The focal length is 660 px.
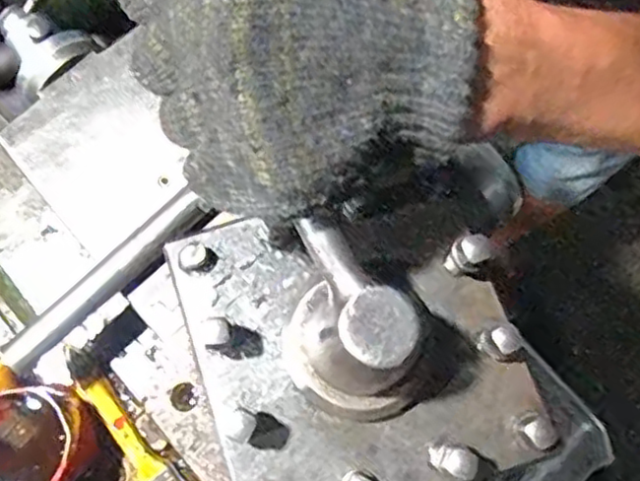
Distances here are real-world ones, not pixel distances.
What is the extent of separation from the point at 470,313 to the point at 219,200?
136 mm

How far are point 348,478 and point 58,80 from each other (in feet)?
0.998

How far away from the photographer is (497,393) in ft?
0.980

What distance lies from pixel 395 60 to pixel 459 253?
0.354 feet

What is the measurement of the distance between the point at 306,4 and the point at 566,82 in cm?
10.6

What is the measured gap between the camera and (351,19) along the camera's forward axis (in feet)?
0.658

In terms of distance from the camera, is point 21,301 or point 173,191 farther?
point 21,301

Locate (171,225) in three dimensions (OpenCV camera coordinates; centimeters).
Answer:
(-8.9, -0.9, 38.6)

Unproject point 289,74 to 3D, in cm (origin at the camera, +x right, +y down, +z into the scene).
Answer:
(-0.9, -5.0, 19.7)

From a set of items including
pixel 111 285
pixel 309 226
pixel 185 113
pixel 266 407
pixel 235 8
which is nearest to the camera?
pixel 235 8

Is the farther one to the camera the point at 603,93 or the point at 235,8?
the point at 603,93

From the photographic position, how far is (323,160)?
20.9 cm

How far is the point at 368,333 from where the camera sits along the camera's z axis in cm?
23.3

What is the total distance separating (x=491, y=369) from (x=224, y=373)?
0.381 feet

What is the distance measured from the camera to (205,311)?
29.6 cm

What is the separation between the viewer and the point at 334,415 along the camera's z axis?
29.1 cm

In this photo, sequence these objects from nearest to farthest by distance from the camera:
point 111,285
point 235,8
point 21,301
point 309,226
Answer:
point 235,8
point 309,226
point 111,285
point 21,301

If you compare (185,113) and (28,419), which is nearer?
(185,113)

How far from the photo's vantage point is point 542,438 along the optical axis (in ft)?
0.928

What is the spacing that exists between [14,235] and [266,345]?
30.4 cm

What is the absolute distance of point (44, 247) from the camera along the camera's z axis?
504 mm

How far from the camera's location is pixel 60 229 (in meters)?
0.511

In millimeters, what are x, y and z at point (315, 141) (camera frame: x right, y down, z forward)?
(-2, -31, 206)
